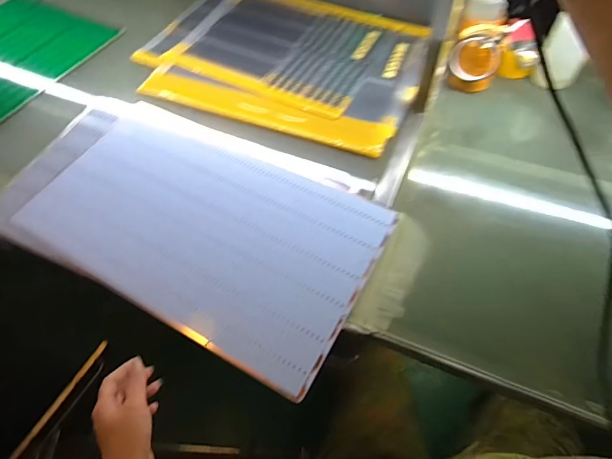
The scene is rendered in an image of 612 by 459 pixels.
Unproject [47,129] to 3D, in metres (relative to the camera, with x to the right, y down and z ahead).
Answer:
(-0.576, -0.222, 0.894)

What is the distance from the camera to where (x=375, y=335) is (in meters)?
0.61

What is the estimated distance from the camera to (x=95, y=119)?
879 millimetres

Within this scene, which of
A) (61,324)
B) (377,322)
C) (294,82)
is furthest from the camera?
(61,324)

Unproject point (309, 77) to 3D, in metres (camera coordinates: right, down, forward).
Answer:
(0.007, -0.335, 0.898)

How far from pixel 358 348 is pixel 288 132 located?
44.2cm

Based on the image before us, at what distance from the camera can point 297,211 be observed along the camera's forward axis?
706mm

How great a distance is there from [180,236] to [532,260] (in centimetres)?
63.6

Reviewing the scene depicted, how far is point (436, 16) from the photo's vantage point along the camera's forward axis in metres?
0.69

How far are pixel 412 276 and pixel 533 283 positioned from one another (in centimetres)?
28.7

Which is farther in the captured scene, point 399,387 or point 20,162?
point 20,162

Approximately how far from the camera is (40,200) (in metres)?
0.71

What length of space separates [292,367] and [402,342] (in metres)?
0.17

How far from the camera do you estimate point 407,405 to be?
0.69 meters

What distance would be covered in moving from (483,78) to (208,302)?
0.70 meters

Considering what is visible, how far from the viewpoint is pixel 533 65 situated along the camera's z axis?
33.21 inches

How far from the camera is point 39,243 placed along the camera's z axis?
665 mm

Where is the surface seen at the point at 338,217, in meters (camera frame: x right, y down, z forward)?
(0.055, -0.022, 0.705)

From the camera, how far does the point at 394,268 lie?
2.137 ft

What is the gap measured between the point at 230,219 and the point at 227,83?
1.144ft

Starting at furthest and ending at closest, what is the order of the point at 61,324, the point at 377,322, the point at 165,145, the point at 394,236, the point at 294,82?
the point at 61,324 → the point at 294,82 → the point at 165,145 → the point at 394,236 → the point at 377,322

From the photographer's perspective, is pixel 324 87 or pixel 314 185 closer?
pixel 314 185

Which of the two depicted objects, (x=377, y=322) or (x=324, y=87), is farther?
(x=324, y=87)
